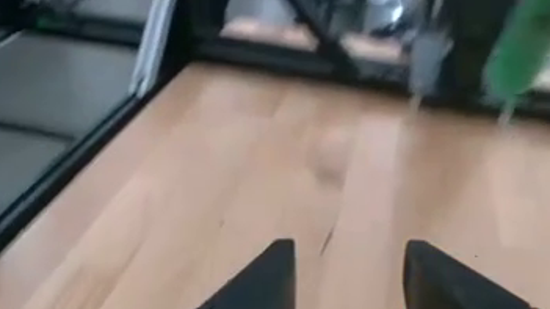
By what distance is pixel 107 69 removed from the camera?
0.670m

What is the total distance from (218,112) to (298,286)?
0.880 feet

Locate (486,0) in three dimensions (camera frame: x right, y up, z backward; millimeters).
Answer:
(232, 168, -558)

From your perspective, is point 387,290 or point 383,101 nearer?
point 387,290

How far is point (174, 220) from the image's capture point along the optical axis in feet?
1.339

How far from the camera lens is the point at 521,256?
0.404m

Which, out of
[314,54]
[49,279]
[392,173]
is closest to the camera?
[49,279]

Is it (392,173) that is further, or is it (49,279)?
(392,173)

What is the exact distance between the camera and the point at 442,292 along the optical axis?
0.267 ft

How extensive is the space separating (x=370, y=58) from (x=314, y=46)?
80mm

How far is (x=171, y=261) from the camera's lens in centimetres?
36.7

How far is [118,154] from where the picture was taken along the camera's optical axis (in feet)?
1.593

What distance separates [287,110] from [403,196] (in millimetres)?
186

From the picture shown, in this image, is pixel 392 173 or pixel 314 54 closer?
pixel 392 173

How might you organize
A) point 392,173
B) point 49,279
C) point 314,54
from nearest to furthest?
point 49,279, point 392,173, point 314,54

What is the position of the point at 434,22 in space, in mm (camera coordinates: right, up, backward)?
(195, 160, -625)

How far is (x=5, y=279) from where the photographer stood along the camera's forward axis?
34.3 centimetres

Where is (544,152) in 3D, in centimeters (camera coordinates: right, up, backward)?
(29.8, 0.2, -55.0)

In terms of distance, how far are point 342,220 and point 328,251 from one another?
1.69 inches

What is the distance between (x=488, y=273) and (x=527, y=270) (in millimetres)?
35

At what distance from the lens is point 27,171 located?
1.528 feet

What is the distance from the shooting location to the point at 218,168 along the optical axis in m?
0.478
